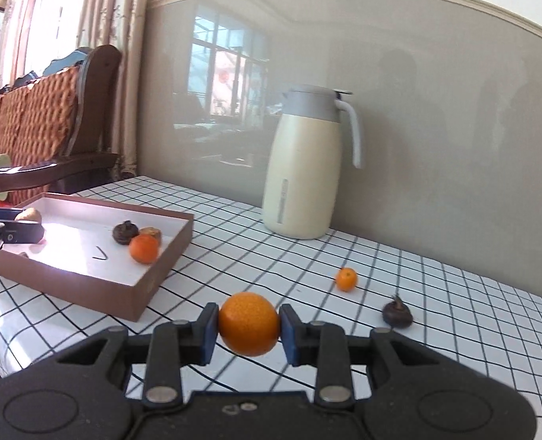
Q: Compute the depth of the box @ (162, 267) in camera coordinates.
A: 13.4 inches
Q: Could you check if the dark fruit @ (397, 313) is closer to the camera than 18 inches?
A: yes
Q: What's the as-the-crow-flies distance from the dark fruit @ (397, 313) to the box @ (162, 267)?
A: 11.6 inches
